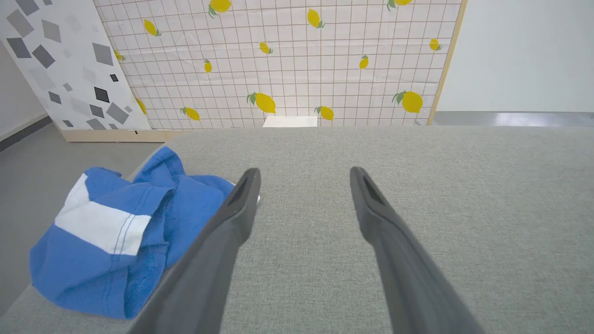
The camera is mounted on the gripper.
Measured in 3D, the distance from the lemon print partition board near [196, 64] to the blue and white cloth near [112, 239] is 84 centimeters.
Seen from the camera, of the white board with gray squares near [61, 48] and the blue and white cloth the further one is the white board with gray squares.
